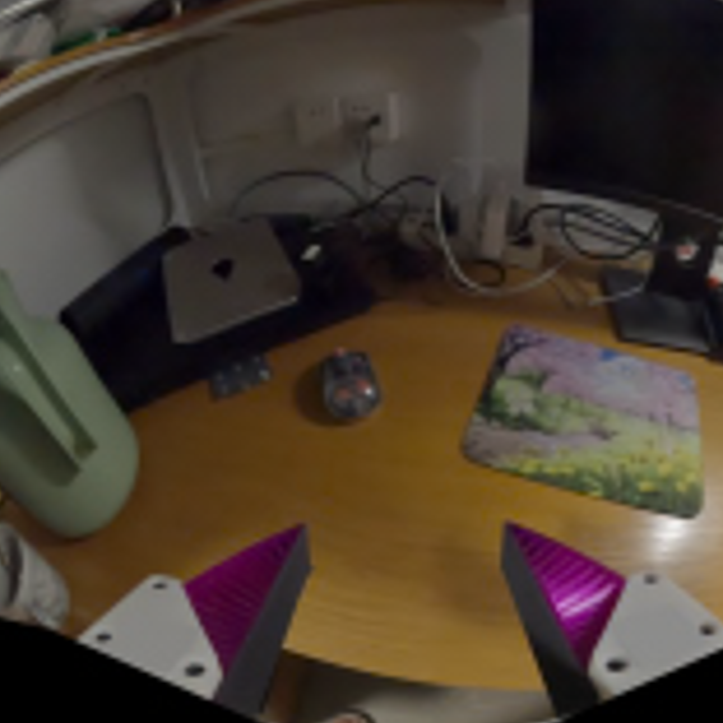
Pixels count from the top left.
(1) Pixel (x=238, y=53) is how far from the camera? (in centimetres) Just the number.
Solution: 56.3
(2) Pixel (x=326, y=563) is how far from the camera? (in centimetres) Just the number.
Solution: 30.8
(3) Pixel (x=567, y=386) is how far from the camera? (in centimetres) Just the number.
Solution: 40.8
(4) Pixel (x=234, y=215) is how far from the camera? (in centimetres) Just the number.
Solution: 81.6
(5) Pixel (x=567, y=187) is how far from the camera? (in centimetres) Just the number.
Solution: 37.6
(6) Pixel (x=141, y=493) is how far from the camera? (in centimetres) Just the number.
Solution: 36.9
